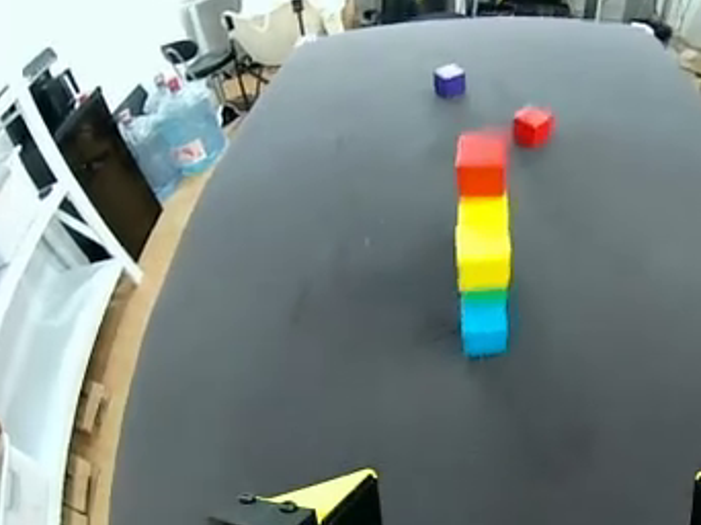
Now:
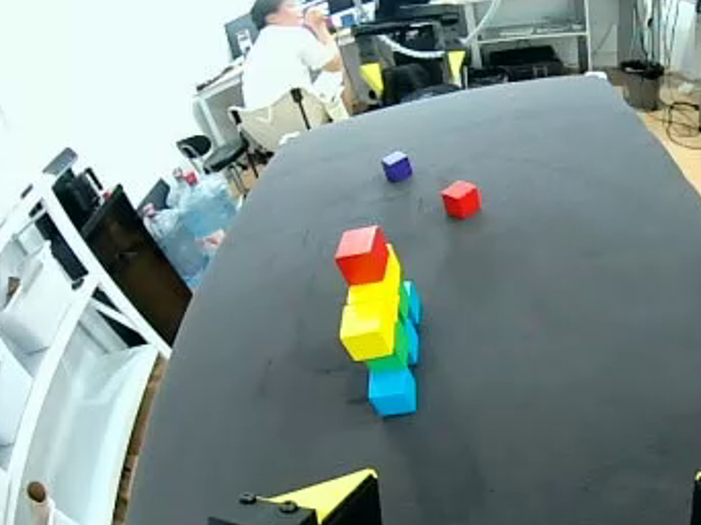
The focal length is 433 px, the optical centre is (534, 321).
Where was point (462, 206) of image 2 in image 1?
[535, 133]
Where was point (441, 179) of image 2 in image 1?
[501, 103]
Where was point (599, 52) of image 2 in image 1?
[606, 4]
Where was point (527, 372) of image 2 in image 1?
[621, 317]
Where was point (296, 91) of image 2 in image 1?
[297, 1]
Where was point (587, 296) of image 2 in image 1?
[669, 248]
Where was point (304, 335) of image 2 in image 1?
[352, 253]
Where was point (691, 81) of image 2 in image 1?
[695, 48]
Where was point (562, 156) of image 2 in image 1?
[624, 103]
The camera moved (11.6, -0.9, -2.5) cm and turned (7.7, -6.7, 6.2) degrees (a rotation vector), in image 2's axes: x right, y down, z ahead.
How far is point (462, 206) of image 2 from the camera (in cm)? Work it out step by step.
In image 1: (535, 133)
Lens distortion: too large to triangulate
Estimated depth ≈ 48.0 cm
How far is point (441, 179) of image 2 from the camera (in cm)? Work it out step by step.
In image 1: (501, 103)
Lens distortion: too large to triangulate
Estimated depth ≈ 55.8 cm
